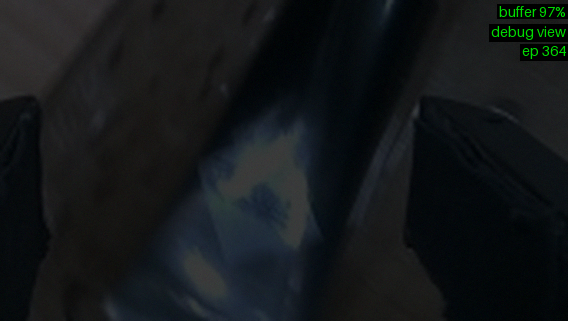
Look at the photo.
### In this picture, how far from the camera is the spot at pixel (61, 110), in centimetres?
~16.4 cm.

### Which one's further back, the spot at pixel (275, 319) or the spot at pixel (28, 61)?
The spot at pixel (28, 61).

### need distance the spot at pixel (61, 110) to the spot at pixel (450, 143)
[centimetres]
~10.3 cm.

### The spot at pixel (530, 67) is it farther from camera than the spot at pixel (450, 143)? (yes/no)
Yes.

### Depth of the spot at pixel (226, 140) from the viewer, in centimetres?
~20.2 cm.

